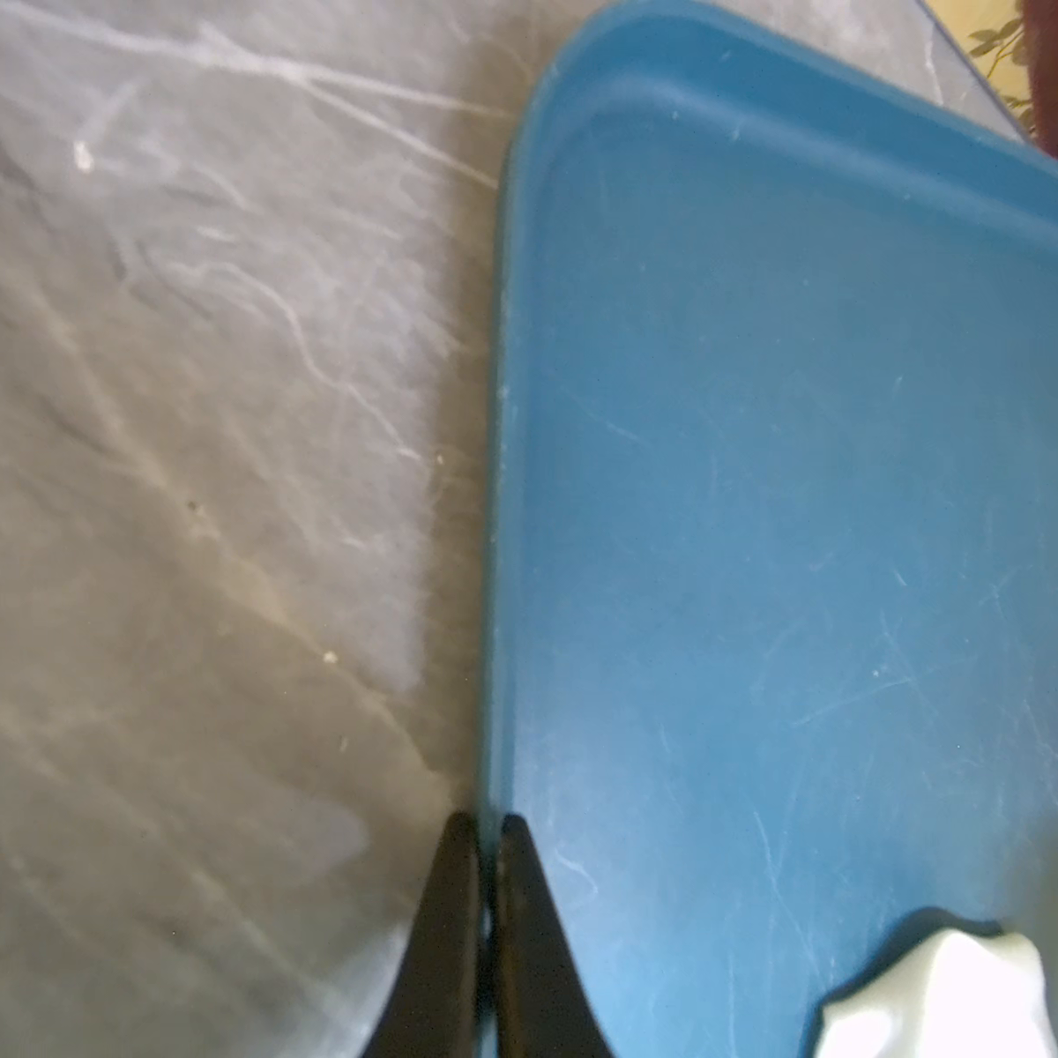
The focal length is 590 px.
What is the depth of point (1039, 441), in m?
0.155
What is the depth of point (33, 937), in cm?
7.5
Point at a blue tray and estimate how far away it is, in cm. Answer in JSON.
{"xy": [868, 553], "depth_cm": 13.0}
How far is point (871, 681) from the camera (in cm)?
13.0
